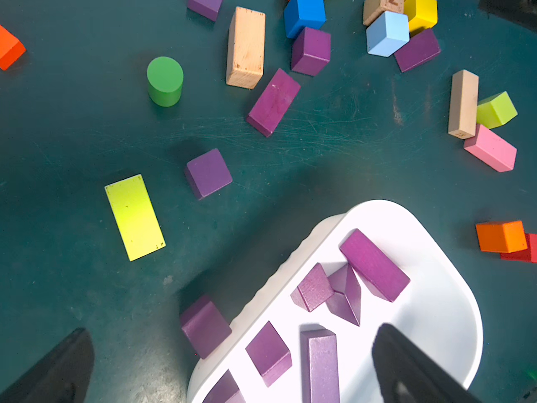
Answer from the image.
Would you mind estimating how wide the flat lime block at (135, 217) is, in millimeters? 29 millimeters
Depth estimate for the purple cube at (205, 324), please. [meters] 0.215 meters
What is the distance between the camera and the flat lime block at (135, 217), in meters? 0.225 meters
